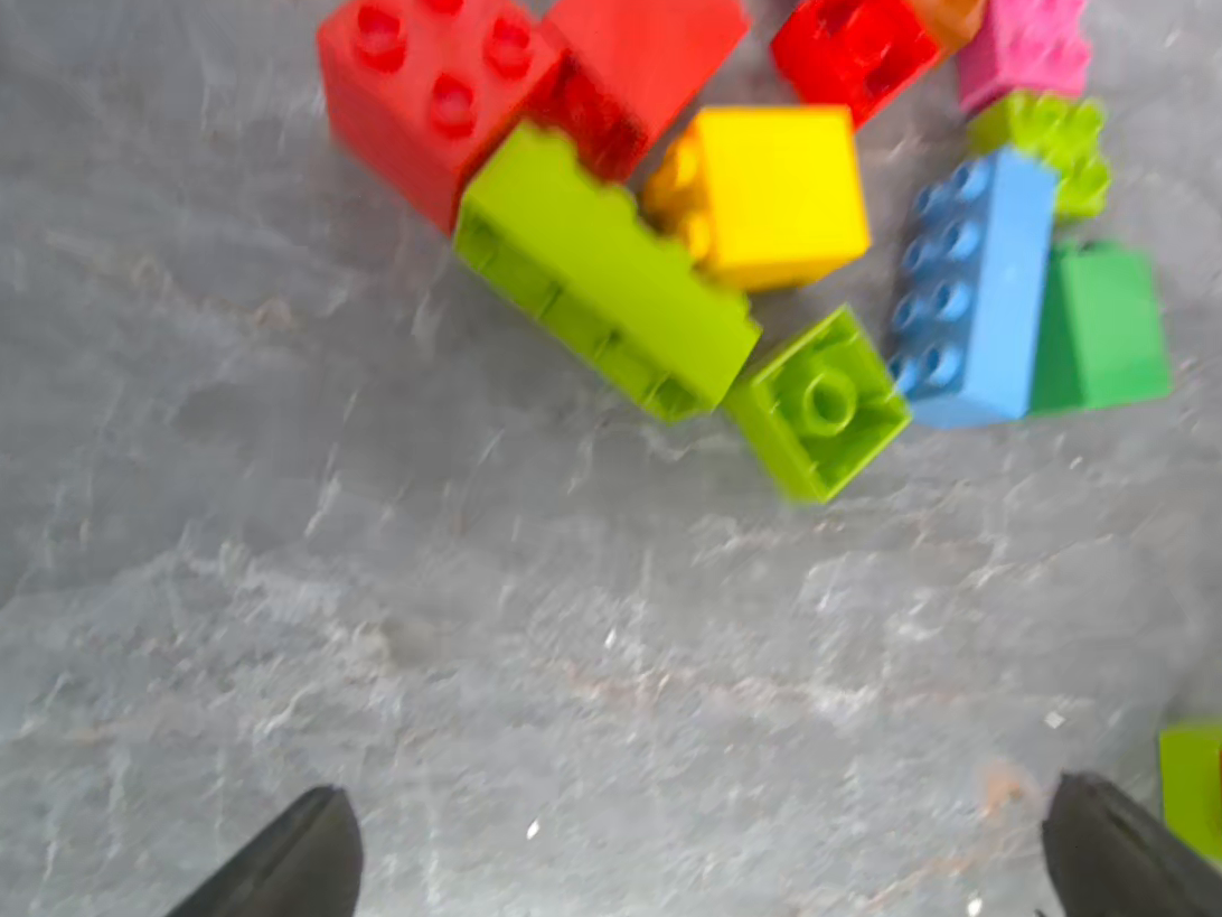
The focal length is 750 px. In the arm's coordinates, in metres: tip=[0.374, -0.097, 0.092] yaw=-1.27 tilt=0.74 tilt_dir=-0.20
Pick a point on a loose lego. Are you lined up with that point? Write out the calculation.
Loose lego: pixel (772, 193)
Going straight down, the gripper lands at: (549, 701)
Gap right in the image ≈ 0.039 m
Gap up in the image ≈ 0.104 m
Image right, in the arm's axes = (cos(yaw), sin(yaw)) = (cos(-1.27), sin(-1.27)) = (0.296, -0.955)
Image up, in the arm's axes = (-sin(yaw), cos(yaw)) = (0.955, 0.296)
Move = gap right × image right + gap up × image up = 0.039 × (0.296, -0.955) + 0.104 × (0.955, 0.296) = (0.111, -0.006) m
New position = tip + move = (0.374, -0.097) + (0.111, -0.006) = (0.485, -0.103) m
Distance to move = √(0.111² + (-0.006)²) = 0.111 m
Lined up (within 0.02 m)? 0.111 ≥ 0.02, so no
